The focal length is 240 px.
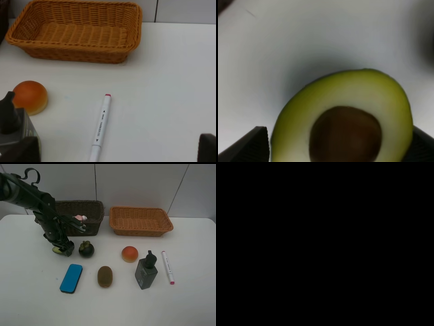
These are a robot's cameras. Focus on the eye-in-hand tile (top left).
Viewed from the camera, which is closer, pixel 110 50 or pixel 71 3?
pixel 110 50

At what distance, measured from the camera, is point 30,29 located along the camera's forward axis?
61.5 cm

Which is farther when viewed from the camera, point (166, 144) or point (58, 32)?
point (58, 32)

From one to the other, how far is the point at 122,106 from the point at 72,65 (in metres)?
0.167

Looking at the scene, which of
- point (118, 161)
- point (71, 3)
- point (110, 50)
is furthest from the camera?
point (71, 3)

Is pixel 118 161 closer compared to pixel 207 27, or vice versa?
pixel 118 161

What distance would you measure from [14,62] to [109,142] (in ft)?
1.031

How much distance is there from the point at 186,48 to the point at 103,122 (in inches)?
11.80

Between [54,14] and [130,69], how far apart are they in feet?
0.909

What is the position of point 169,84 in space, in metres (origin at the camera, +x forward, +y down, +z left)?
(0.507, 0.008, -0.132)

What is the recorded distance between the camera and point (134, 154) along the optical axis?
1.311ft

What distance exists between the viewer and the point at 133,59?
0.566m

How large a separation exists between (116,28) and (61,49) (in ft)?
0.673

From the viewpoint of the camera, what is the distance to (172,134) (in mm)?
423

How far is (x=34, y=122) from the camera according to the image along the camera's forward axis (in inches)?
17.80

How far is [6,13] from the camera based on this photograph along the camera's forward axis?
61.0cm

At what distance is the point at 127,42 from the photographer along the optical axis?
1.955 feet

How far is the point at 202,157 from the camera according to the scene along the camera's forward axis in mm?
104

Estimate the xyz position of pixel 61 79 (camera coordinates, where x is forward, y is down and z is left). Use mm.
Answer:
(529, -4, 104)

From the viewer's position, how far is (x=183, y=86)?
0.502 meters

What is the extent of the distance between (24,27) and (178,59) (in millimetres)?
381

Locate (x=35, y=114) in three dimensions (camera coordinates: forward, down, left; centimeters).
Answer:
(46.4, 6.6, 14.2)

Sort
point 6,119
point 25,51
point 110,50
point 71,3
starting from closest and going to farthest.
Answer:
point 6,119
point 110,50
point 25,51
point 71,3
